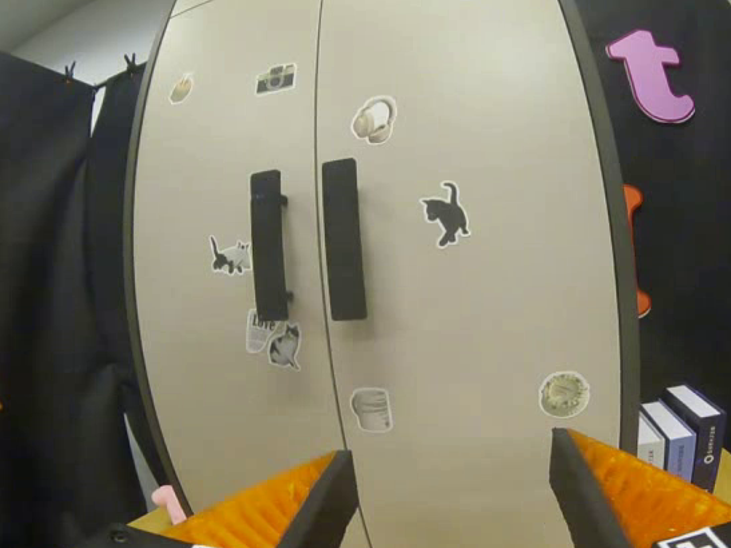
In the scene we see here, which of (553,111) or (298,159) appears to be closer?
(553,111)

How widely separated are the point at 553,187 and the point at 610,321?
0.426 ft

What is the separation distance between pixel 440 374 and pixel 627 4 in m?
1.01

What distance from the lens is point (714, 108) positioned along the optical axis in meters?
0.60

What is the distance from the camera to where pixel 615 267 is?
11.51 inches

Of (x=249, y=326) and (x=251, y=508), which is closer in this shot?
(x=251, y=508)

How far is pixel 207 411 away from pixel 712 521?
1.495ft

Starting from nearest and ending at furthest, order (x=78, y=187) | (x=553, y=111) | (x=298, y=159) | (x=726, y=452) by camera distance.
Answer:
(x=553, y=111)
(x=298, y=159)
(x=726, y=452)
(x=78, y=187)

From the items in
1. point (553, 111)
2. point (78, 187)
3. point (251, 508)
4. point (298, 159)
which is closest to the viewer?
point (251, 508)

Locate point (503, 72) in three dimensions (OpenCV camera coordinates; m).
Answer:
(0.112, -0.199, 0.318)

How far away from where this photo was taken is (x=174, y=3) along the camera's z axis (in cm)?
47.5

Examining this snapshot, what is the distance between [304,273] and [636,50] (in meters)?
0.86

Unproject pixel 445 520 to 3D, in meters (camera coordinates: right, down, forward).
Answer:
(0.066, 0.272, 0.346)

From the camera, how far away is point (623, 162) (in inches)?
26.91

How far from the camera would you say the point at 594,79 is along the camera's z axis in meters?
0.29

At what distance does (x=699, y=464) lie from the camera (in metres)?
0.33

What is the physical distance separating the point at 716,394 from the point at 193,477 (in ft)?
3.09

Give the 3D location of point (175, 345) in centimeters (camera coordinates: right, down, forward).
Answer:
(-21.1, 8.8, 43.3)

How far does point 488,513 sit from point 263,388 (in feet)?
0.83

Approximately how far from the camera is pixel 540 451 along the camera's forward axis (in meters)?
0.32

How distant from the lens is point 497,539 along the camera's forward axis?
0.33 m

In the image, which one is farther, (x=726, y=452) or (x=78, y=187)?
(x=78, y=187)

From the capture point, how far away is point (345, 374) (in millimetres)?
367
